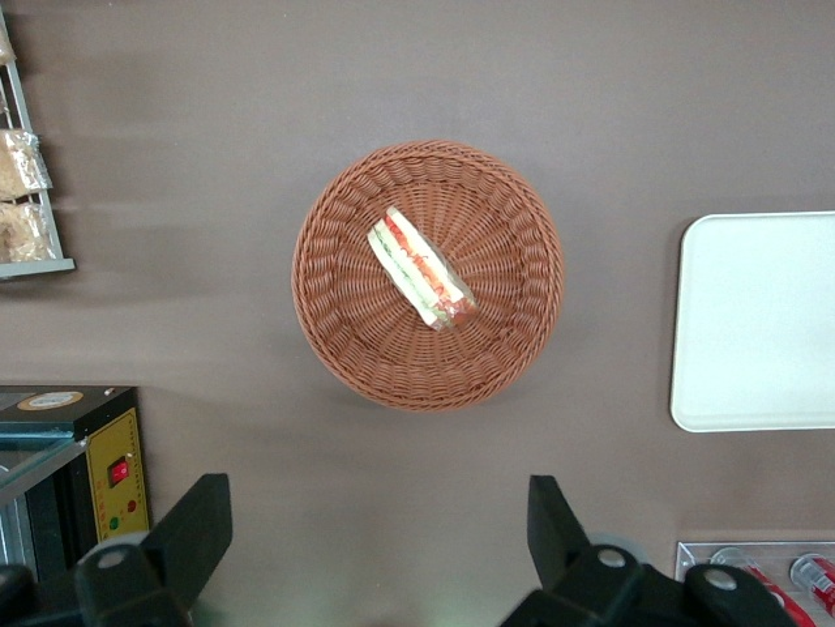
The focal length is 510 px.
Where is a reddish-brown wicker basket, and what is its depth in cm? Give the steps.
Pixel: (485, 218)
Edges: (333, 371), (523, 180)
Size in pixels = √((523 - 333)² + (371 - 180)²) = 269 px
Real size ≈ 28.9 cm
Depth = focal length × real size / size in pixels = 510 × 28.9 / 269 = 54.8 cm
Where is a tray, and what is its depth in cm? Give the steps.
Pixel: (754, 325)
Edges: (752, 214), (752, 429)
Size in pixels = 429 - 214 = 215 px
Real size ≈ 26.2 cm
Depth = focal length × real size / size in pixels = 510 × 26.2 / 215 = 62.1 cm
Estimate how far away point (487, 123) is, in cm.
56.5
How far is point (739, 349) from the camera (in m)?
0.608
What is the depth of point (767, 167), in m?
0.571
